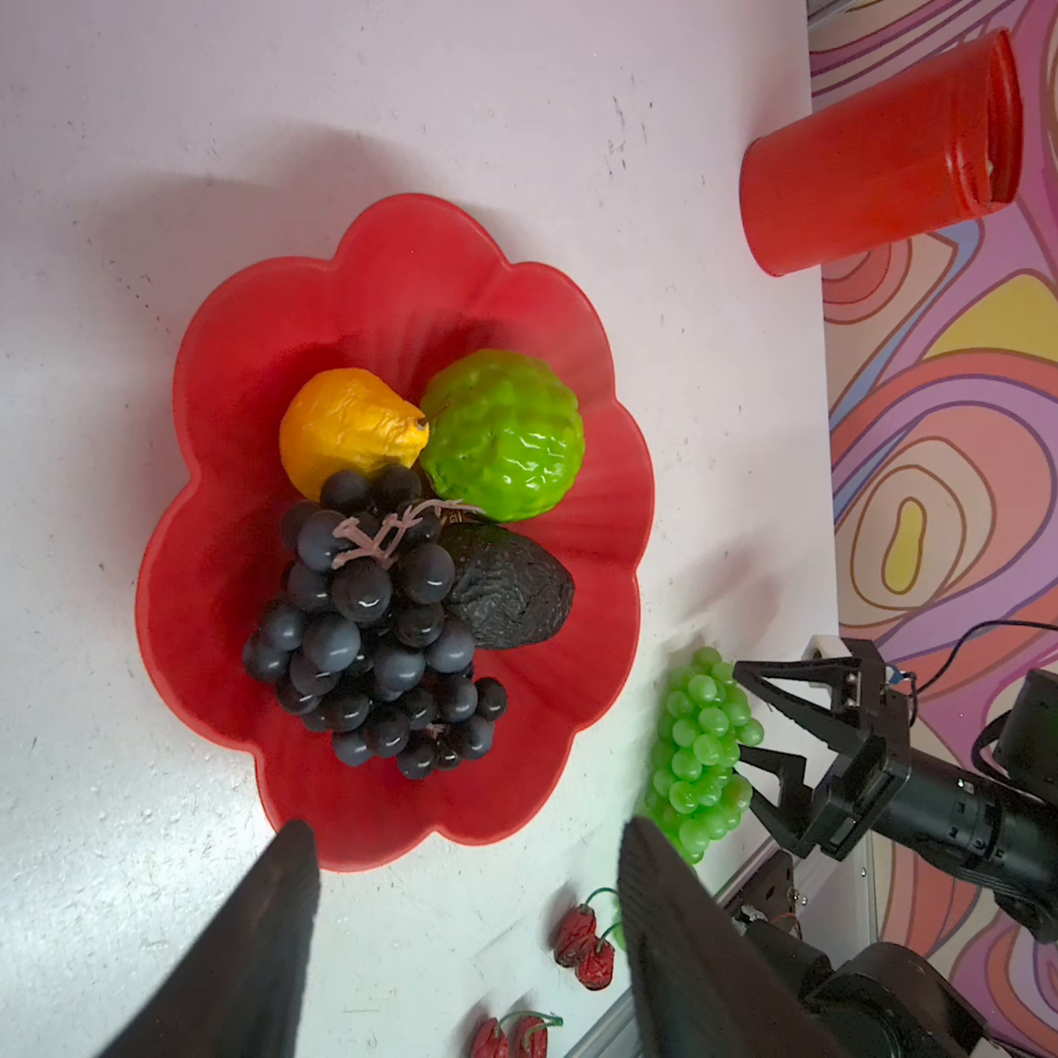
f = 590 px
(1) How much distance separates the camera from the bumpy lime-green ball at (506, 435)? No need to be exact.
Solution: 24 cm
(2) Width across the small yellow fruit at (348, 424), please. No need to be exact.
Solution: 5 cm
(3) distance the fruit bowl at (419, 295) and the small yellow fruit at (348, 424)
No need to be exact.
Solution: 8 cm
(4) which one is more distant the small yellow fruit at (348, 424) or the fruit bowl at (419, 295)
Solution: the fruit bowl
